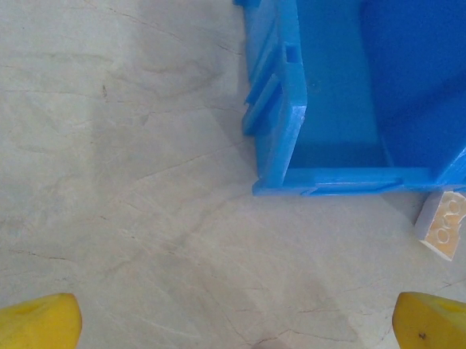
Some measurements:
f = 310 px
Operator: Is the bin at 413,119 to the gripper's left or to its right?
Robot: Right.
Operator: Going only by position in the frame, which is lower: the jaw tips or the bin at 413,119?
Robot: The jaw tips.
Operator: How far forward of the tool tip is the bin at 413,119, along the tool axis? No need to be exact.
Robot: 0.21 m.
